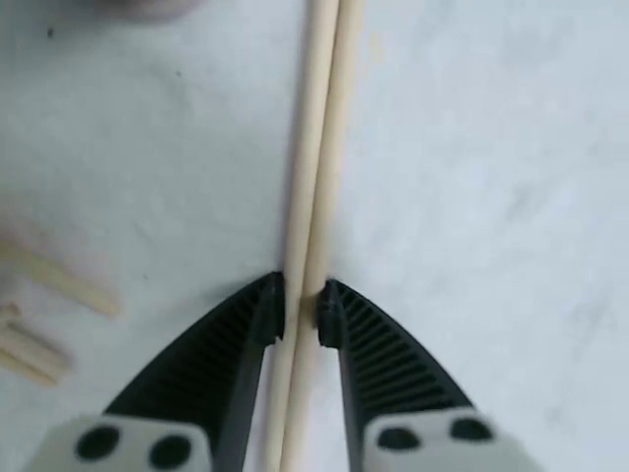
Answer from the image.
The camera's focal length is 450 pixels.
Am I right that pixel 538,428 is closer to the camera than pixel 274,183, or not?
No.
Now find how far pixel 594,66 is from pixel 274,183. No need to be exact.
Just about 8 cm.
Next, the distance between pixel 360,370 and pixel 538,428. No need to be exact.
Approximately 7 cm.
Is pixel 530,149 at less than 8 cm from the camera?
No.
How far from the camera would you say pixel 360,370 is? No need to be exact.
It's roughly 9 cm from the lens.
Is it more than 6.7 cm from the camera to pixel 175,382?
Yes.
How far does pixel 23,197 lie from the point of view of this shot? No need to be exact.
Estimated at 11 cm.
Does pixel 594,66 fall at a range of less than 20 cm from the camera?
Yes.
